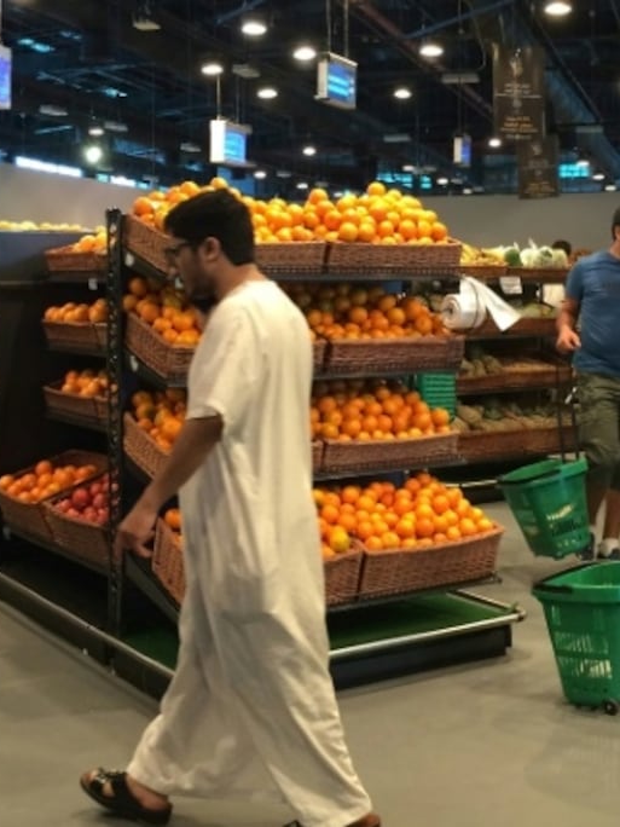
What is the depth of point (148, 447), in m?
5.25
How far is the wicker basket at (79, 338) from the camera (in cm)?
617.6
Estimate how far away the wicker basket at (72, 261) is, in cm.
628.1
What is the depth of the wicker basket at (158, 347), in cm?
512.9
